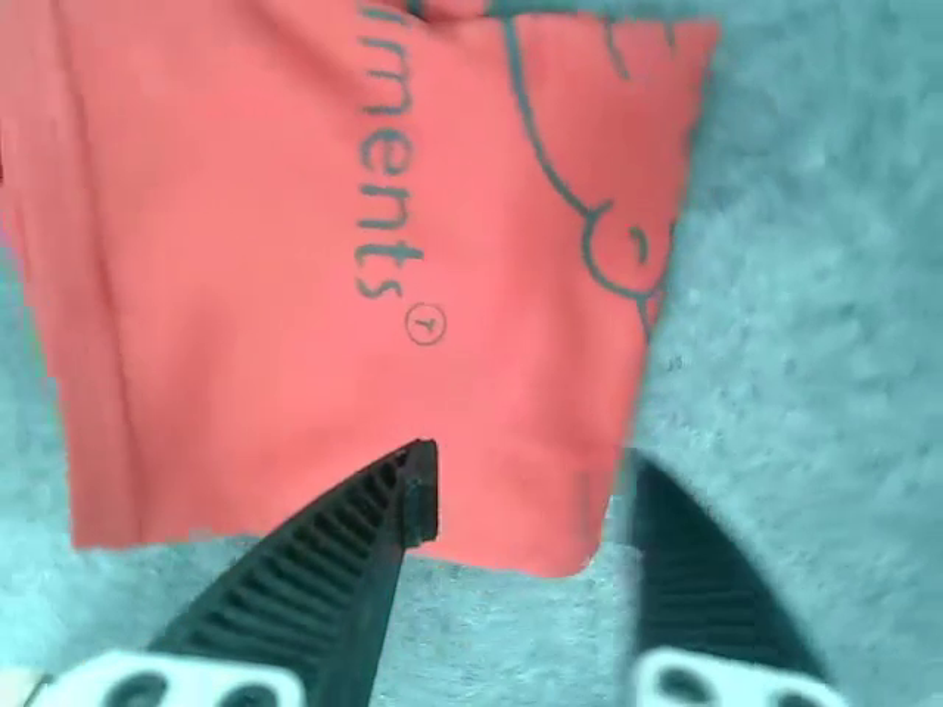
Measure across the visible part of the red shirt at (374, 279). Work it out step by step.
Actual size ~ 18.7 cm
Endpoints: (12, 256), (660, 298)
Size in the image = sqrt((660 - 12)**2 + (298 - 256)**2) = 649 px
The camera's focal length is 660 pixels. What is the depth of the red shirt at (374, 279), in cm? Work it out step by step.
Depth = focal length * actual size / size in the image = 660 * 18.7 / 649 = 19.0 cm
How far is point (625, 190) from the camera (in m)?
0.175
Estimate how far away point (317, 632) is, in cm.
8.4
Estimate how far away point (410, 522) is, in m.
0.119
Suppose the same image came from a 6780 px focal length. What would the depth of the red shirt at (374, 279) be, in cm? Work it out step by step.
Depth = focal length * actual size / size in the image = 6780 * 18.7 / 649 = 195.4 cm
